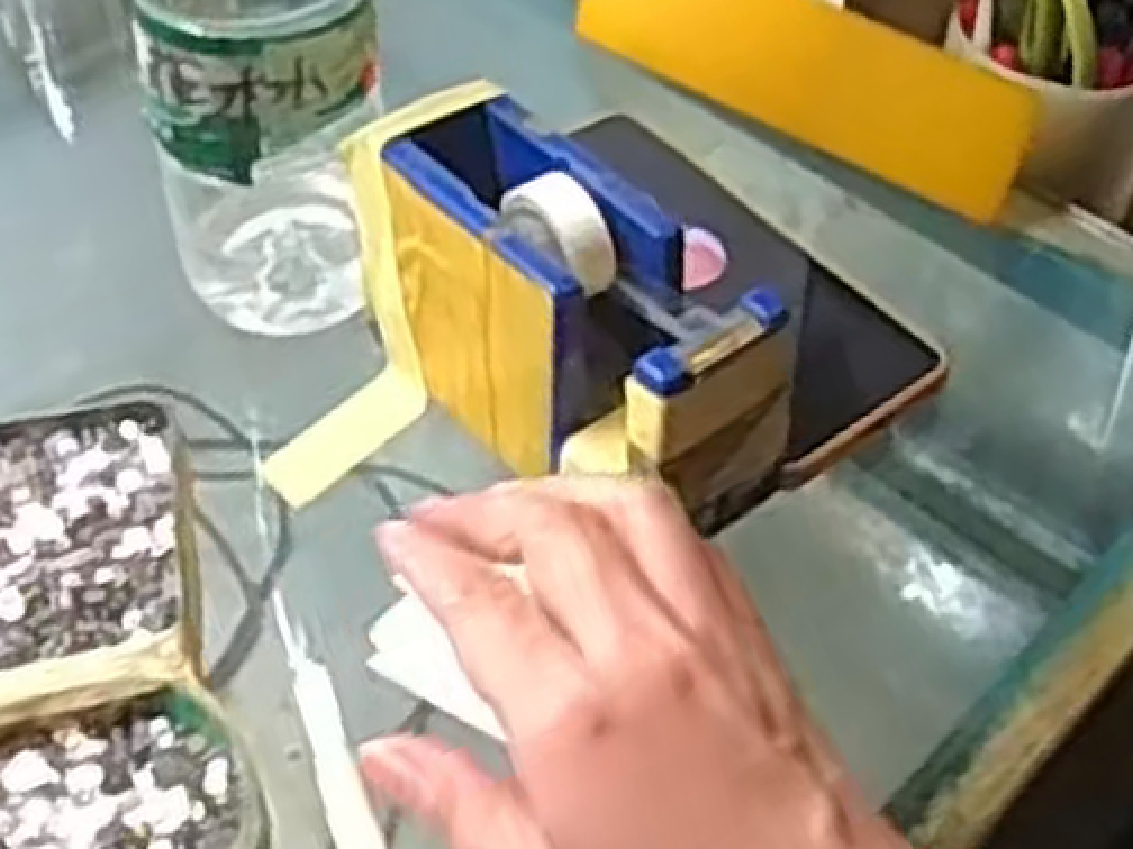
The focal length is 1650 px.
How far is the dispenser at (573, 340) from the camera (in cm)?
45.1
